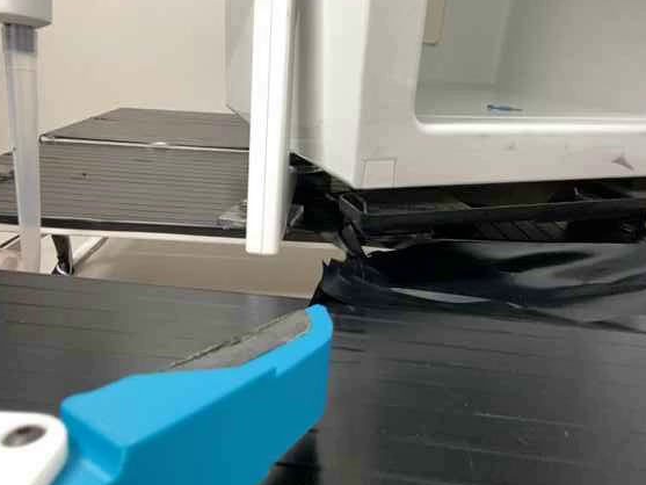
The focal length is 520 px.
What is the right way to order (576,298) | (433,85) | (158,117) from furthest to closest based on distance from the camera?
1. (158,117)
2. (433,85)
3. (576,298)

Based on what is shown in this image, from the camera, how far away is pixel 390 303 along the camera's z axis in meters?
0.291

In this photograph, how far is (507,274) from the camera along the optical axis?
34.0 cm

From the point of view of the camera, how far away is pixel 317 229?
37.1cm

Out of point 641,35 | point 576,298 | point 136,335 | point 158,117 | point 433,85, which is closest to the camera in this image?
point 136,335

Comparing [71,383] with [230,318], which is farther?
[230,318]

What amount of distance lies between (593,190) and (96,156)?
1.642 feet

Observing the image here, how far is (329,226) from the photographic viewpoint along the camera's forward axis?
371mm

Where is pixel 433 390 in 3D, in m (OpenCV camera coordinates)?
(0.045, 0.060, 0.212)

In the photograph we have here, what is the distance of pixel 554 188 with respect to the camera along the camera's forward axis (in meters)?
0.381

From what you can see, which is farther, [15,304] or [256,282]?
[256,282]

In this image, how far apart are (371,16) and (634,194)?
257 mm

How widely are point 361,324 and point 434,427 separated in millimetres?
75

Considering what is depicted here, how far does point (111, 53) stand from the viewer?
1.070m

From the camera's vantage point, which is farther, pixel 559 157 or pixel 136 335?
pixel 559 157

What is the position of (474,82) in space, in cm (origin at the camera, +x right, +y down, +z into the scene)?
(17.4, -18.3, 60.4)

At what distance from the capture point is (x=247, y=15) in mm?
467

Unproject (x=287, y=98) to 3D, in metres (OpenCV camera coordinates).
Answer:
(-0.020, -0.081, 0.294)

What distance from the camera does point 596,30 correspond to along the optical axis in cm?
48.0

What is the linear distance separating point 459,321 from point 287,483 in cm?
13.4

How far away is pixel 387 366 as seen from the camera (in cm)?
22.6

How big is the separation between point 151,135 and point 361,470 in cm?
63.9

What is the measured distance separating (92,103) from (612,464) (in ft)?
3.808
